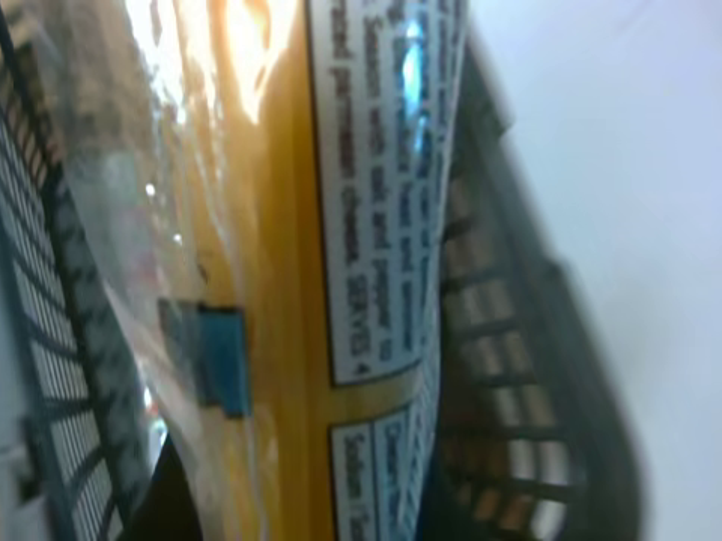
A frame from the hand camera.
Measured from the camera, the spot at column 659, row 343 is 0.43 m away.
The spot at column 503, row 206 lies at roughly 0.31 m from the camera.
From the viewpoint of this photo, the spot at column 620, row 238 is 0.43 m away.
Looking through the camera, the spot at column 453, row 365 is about 0.38 m away.
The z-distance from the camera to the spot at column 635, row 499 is 0.29 m.
